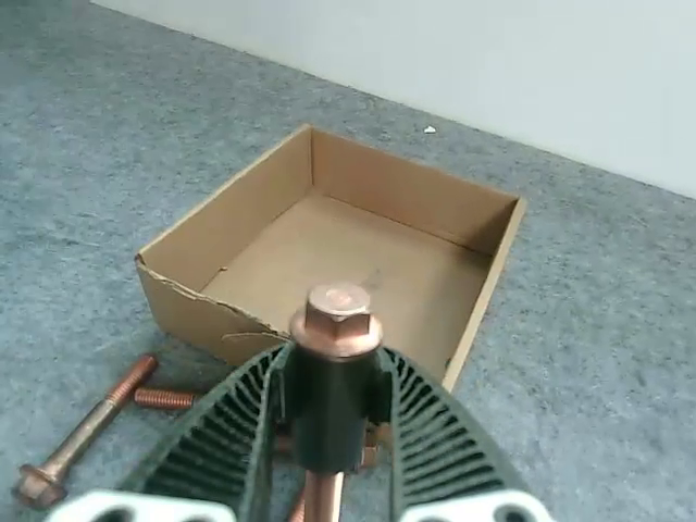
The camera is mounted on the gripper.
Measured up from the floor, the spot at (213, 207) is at 5.0 centimeters.
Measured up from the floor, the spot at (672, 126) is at 5.1 centimeters.
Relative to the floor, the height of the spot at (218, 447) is 13.1 centimeters.
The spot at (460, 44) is 6.7 centimeters above the floor.
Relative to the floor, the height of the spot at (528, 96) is 4.1 centimeters.
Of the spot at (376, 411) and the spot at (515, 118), the spot at (515, 118) is lower.
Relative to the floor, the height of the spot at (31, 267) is 0.0 centimeters.
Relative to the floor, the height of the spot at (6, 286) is 0.0 centimeters.
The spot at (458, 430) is 13.2 centimeters above the floor.
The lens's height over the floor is 21.7 centimeters.
